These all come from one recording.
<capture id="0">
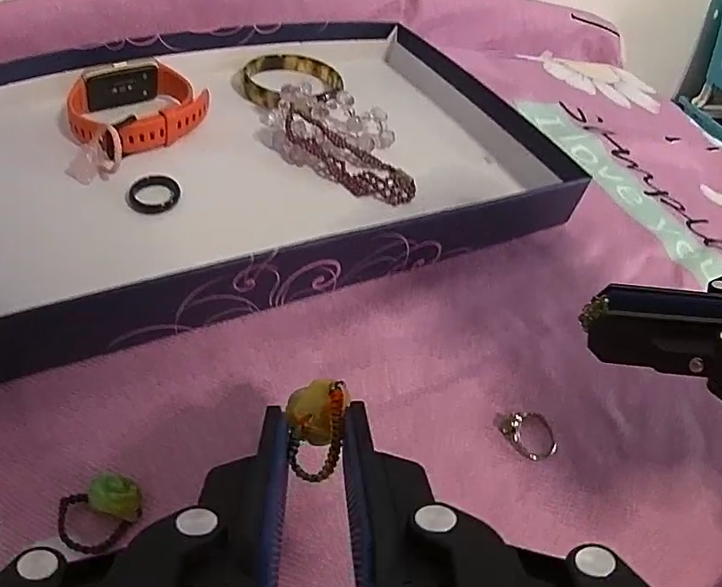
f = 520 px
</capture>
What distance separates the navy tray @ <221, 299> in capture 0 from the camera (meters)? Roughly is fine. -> 0.16 m
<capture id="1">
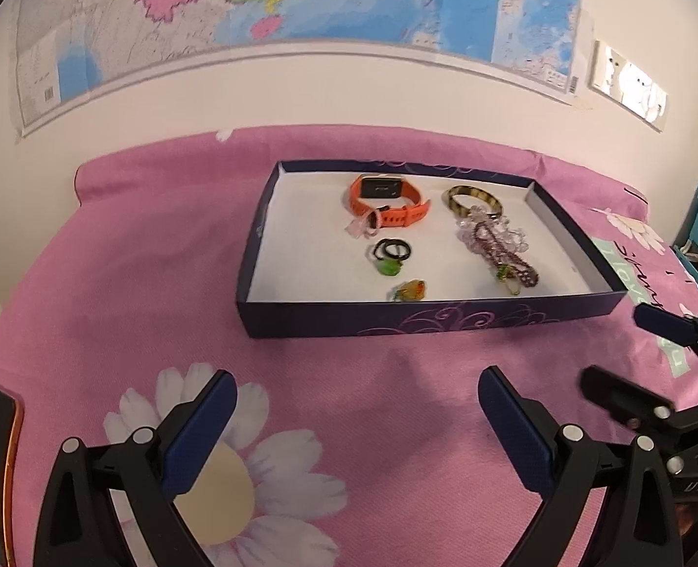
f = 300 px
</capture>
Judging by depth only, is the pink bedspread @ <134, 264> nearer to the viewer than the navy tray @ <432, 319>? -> no
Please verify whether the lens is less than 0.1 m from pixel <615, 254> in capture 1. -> no
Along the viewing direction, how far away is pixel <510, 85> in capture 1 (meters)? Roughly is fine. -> 0.29 m
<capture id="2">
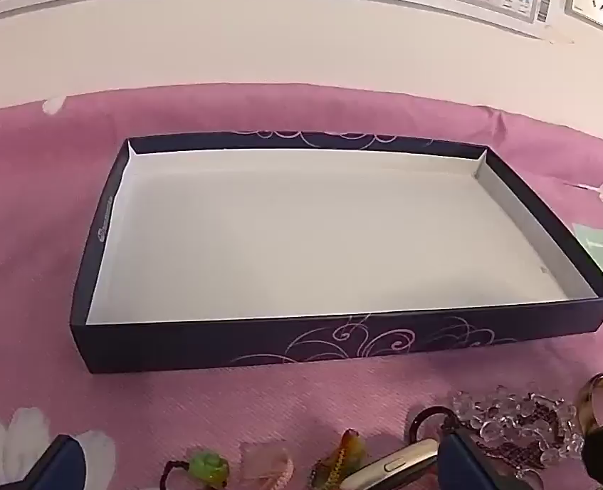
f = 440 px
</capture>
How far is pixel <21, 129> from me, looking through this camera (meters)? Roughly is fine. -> 0.33 m
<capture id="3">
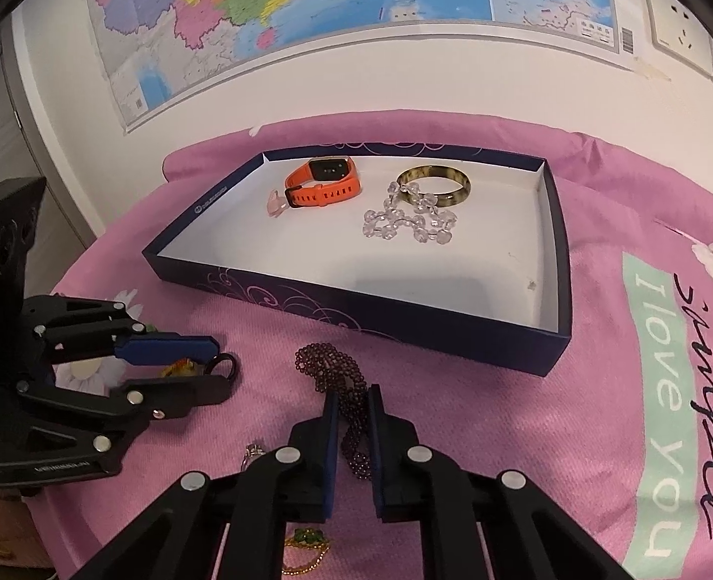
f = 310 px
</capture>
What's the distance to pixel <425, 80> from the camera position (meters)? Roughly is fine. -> 0.28 m
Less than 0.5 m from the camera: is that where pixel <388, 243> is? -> yes
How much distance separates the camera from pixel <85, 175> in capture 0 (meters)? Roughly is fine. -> 0.20 m
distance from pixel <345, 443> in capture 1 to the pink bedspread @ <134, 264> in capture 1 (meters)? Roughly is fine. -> 0.22 m
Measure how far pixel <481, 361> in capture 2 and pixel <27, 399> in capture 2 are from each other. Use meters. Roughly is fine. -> 0.22 m
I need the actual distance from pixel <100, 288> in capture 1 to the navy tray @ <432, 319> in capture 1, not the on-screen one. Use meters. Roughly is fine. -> 0.26 m
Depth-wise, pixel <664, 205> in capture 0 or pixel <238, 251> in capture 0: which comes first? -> pixel <238, 251> in capture 0
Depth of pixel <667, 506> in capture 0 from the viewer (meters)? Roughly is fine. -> 0.16 m
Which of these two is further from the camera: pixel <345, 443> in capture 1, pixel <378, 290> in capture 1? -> pixel <378, 290> in capture 1
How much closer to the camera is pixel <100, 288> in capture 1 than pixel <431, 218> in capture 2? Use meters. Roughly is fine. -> 0.11 m
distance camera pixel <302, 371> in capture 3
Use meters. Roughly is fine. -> 0.14 m
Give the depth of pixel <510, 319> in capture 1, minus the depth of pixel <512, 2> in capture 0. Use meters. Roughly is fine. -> -0.28 m
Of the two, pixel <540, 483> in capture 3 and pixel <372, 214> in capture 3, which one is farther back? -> pixel <372, 214> in capture 3
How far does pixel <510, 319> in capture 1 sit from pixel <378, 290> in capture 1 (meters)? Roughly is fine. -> 0.09 m
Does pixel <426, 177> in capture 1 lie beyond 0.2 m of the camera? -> yes
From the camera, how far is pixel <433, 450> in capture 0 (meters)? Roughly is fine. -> 0.16 m
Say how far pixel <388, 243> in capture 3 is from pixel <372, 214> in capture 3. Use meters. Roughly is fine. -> 0.04 m
